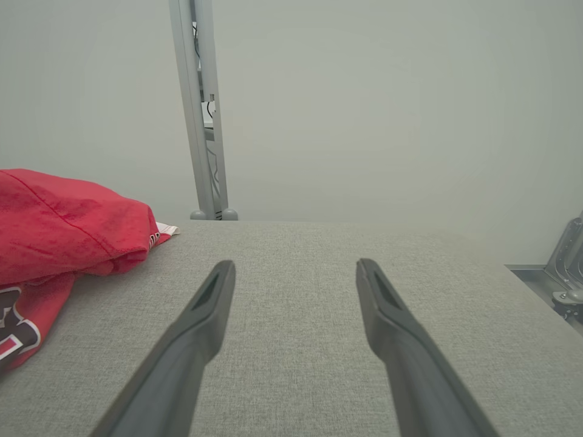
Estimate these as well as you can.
Q: Which is closer to where the photo was taken from, pixel (116, 164) or pixel (44, 413)?
A: pixel (44, 413)
Q: How far away does pixel (302, 411) sit from the point where this was shot?
A: 18.1 centimeters
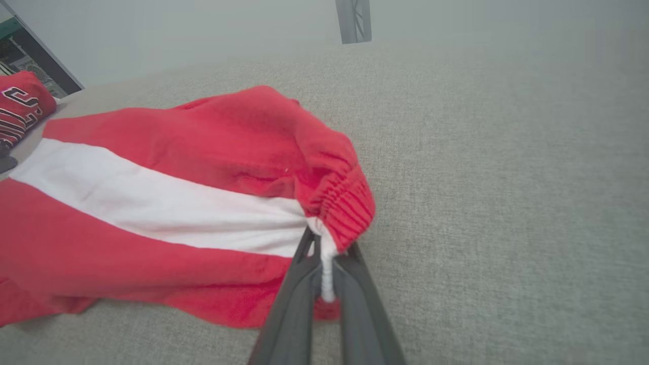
Q: Which is closer to where the photo was taken from, pixel (208, 281) or pixel (499, 352)?
A: pixel (499, 352)
Q: How far away does pixel (215, 321) sit from the point where this was shot?
A: 11.5 centimeters
